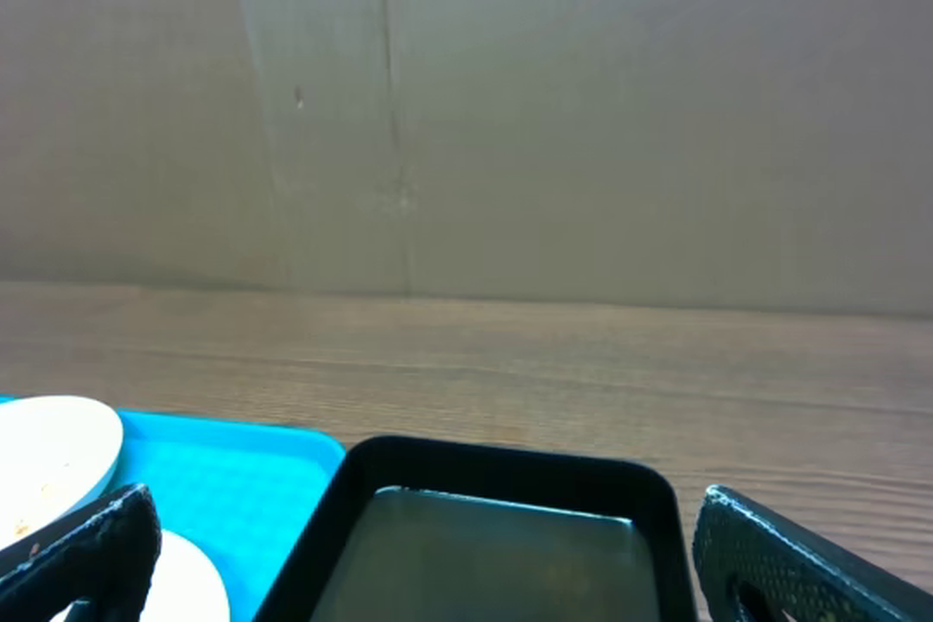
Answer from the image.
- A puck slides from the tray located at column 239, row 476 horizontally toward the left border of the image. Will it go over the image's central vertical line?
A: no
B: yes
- A: no
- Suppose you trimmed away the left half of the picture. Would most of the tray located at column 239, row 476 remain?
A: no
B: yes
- A: no
